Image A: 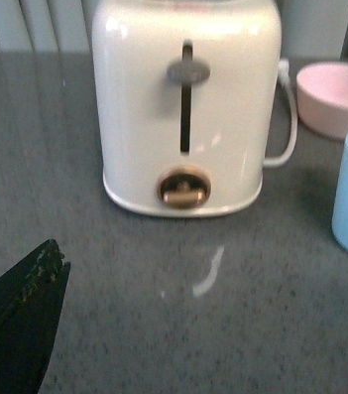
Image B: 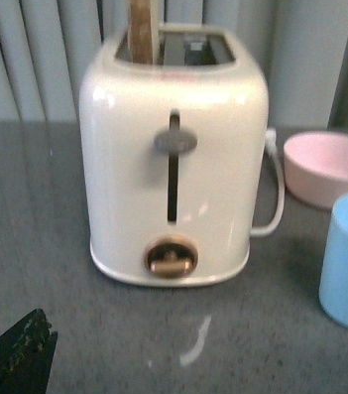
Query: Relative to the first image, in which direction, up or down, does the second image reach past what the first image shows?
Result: up
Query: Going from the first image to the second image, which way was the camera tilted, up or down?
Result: up
